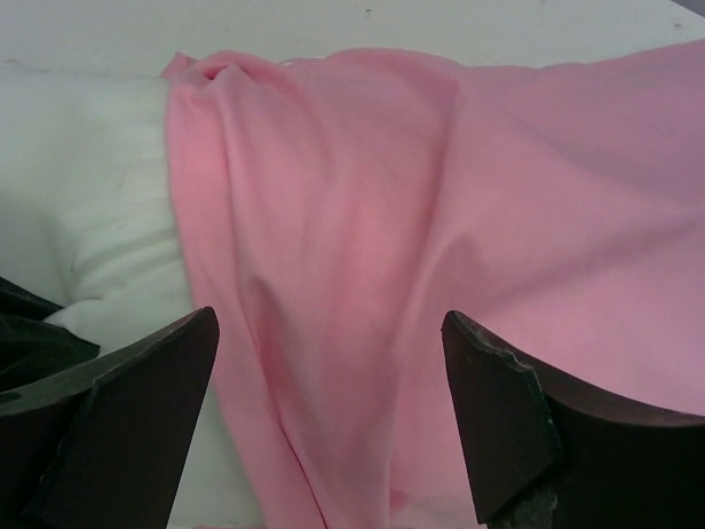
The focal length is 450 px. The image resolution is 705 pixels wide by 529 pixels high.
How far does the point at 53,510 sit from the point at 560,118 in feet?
0.95

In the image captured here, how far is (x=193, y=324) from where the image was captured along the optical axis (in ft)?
0.41

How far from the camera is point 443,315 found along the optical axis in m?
0.21

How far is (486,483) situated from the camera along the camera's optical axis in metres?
0.10

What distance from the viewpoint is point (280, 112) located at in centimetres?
24.9

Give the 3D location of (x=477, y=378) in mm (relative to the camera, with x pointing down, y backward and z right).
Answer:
(28, -111, 31)

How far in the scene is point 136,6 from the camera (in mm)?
439

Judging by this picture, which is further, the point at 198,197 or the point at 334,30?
the point at 334,30

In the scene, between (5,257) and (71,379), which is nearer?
(71,379)

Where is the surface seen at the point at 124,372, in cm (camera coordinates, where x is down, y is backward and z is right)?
(2.2, -8.9, -4.6)

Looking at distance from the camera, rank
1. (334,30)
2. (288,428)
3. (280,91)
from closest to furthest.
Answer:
1. (288,428)
2. (280,91)
3. (334,30)

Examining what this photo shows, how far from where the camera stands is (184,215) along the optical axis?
0.22m

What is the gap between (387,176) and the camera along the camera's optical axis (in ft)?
0.75

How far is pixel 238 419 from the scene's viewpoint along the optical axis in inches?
7.94

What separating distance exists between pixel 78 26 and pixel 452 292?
458 mm

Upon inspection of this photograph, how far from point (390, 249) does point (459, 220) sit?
36 mm

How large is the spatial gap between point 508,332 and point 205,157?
0.574 feet

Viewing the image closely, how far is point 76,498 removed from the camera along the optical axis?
0.07 metres

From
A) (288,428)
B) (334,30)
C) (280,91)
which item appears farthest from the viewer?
(334,30)

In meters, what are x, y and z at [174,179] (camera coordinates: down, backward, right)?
(-0.043, -0.224, -0.090)

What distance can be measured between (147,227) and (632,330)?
0.25 meters

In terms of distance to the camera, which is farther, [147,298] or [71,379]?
[147,298]
